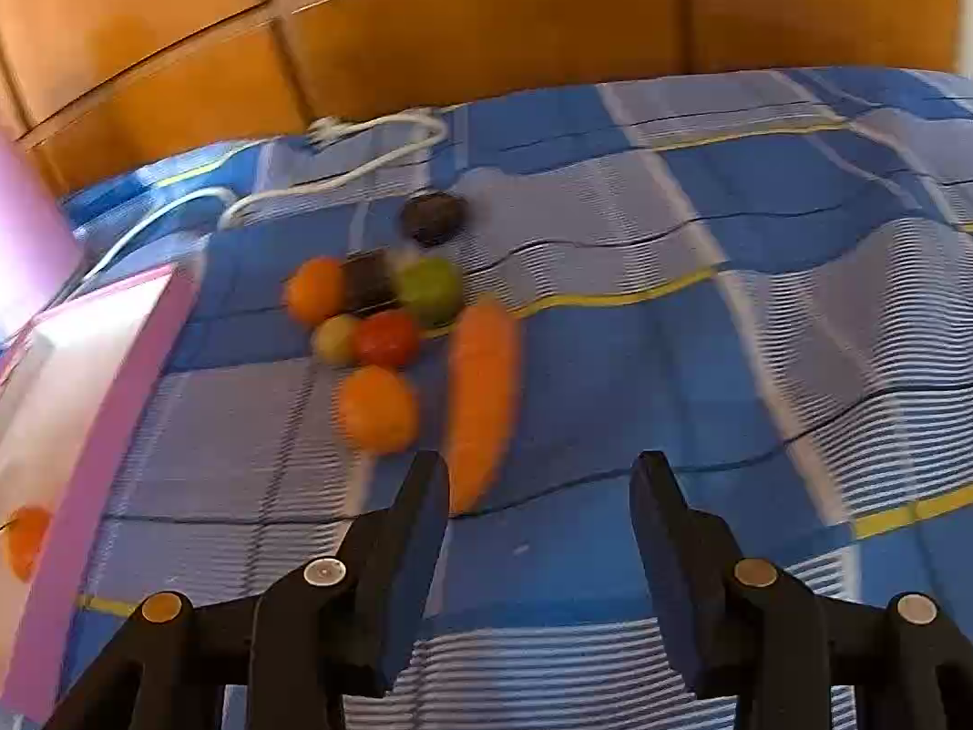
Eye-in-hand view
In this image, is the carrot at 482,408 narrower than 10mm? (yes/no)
no
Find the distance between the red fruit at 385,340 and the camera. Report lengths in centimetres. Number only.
25.4
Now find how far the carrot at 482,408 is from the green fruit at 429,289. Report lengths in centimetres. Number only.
8.2
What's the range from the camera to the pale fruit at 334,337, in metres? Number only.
0.261
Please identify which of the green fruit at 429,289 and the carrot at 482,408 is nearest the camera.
carrot
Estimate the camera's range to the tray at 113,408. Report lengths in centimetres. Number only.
23.3
